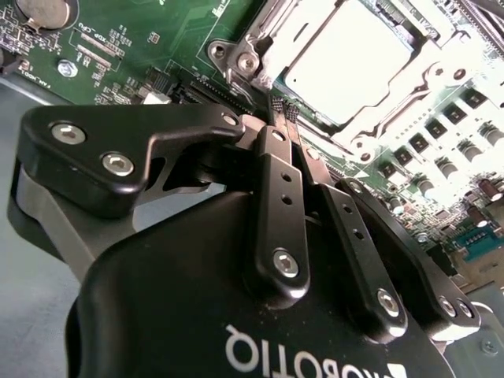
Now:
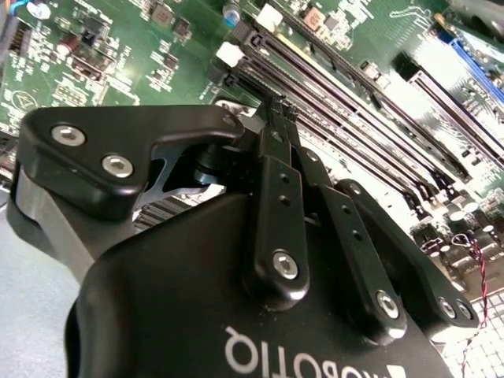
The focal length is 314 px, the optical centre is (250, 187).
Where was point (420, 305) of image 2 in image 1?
on the gripper
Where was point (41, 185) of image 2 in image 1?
on the gripper
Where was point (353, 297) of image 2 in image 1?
on the gripper
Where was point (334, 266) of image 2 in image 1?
on the gripper
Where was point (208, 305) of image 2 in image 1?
on the gripper
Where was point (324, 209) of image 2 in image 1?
on the gripper
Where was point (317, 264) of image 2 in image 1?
on the gripper
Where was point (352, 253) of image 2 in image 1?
on the gripper
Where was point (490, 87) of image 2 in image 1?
out of view
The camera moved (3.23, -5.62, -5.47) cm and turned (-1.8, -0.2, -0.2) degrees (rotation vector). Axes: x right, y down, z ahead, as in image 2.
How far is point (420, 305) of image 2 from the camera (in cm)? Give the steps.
Same point in image 1: it moves with the camera, so can't triangulate
Estimated depth ≈ 9.3 cm
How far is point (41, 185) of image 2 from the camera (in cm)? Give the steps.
Same point in image 1: it moves with the camera, so can't triangulate
Estimated depth ≈ 7.4 cm
